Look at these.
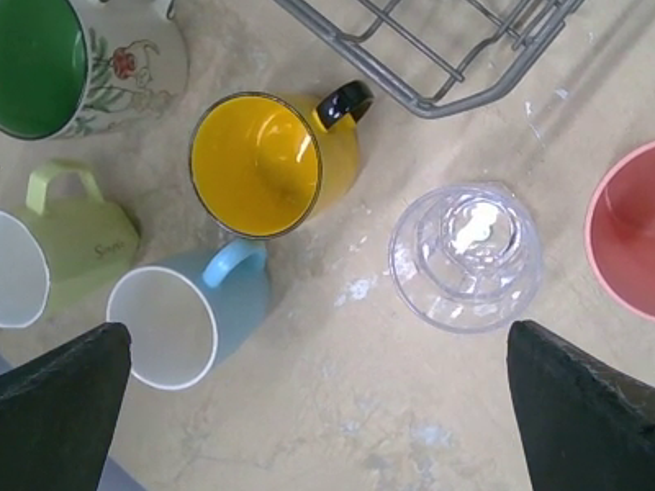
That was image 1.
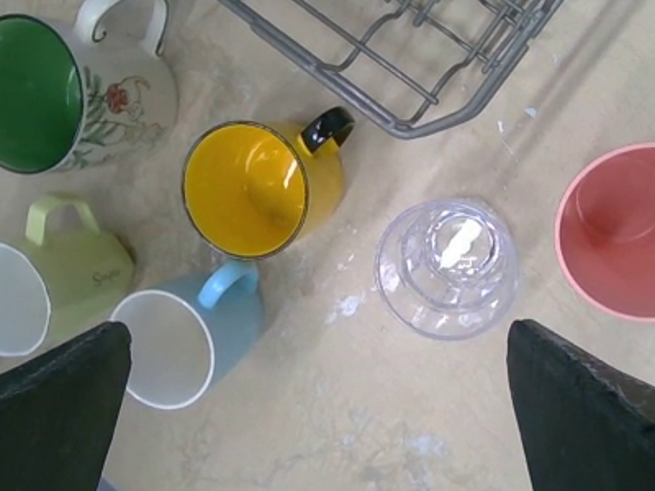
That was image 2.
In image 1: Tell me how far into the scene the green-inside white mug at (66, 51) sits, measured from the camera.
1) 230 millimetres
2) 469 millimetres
2
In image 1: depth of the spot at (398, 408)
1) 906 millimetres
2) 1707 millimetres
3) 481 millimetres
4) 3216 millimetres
3
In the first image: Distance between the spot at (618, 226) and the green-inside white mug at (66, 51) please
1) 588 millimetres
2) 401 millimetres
2
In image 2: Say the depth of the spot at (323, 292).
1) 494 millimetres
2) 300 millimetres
1
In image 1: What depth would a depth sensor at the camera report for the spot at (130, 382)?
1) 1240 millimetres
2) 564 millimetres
2
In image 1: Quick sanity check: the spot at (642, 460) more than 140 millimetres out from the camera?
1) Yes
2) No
2
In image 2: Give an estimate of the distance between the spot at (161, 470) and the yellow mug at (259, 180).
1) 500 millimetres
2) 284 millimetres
2
